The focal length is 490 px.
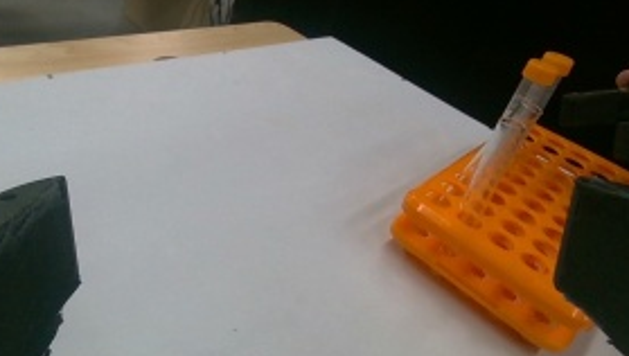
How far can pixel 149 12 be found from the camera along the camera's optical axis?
81.50 inches

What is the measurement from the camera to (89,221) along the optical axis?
0.934 feet

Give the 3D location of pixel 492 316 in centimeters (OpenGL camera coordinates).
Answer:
(11.4, -9.0, -32.9)

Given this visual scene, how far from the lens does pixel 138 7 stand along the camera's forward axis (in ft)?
6.954

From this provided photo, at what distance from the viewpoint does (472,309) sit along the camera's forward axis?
32.9 cm

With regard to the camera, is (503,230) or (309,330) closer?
(309,330)

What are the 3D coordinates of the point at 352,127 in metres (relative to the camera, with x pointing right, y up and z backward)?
(0.036, 0.049, -0.486)

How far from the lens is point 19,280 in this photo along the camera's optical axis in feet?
0.220

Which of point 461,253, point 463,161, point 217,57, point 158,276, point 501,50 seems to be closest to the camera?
point 158,276

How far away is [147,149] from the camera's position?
36.0 cm

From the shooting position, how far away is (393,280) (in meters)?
0.329

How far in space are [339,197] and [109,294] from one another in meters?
0.192

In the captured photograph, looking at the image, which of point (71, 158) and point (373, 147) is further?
point (373, 147)

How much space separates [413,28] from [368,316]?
1.121m

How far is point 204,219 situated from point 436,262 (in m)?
0.154

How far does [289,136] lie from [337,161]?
4.9 cm

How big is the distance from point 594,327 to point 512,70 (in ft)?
2.914

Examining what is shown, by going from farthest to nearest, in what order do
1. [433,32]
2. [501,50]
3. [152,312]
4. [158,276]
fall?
[433,32], [501,50], [158,276], [152,312]

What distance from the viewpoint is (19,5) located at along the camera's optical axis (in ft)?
6.575

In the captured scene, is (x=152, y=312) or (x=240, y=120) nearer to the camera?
(x=152, y=312)

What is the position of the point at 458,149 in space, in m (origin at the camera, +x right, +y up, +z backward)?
(0.144, 0.028, -0.511)

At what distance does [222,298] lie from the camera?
0.272m

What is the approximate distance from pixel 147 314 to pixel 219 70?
31.4 centimetres
